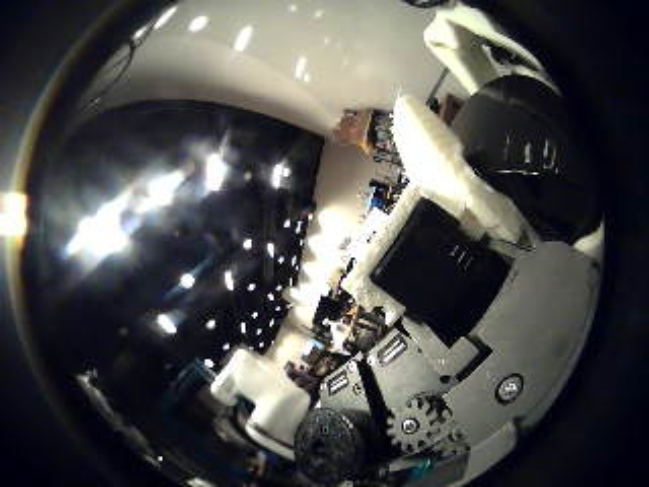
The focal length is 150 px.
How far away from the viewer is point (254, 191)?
12.500 feet

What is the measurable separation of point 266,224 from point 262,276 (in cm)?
207.6

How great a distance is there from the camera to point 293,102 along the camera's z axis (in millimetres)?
1810

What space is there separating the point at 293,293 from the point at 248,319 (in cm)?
265.2

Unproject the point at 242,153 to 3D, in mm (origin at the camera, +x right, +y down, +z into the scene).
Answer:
(-1836, -2023, 3023)

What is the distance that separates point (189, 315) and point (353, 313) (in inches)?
167.38

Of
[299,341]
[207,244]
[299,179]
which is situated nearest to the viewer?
[207,244]

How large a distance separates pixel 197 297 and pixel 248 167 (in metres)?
3.579

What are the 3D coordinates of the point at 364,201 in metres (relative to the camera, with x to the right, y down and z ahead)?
(1.621, -1.444, 5.602)

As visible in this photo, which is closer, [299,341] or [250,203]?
[250,203]

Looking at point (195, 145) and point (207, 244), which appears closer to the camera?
point (195, 145)

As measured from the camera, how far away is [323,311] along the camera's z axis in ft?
6.948

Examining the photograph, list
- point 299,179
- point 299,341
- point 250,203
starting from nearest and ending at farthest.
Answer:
1. point 250,203
2. point 299,179
3. point 299,341

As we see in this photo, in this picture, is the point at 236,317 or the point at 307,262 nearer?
the point at 236,317

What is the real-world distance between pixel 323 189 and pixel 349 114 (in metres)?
4.622

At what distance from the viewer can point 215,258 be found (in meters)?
3.416

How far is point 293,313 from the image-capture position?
751.5 cm

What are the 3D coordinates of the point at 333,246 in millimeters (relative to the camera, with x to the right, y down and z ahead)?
(522, 278, 6448)

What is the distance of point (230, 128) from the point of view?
8.118 feet

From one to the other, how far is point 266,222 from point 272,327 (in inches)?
224.64

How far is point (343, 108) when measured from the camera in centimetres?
167.2

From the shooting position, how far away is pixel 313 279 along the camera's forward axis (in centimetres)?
707.9

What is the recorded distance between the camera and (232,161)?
2897 millimetres
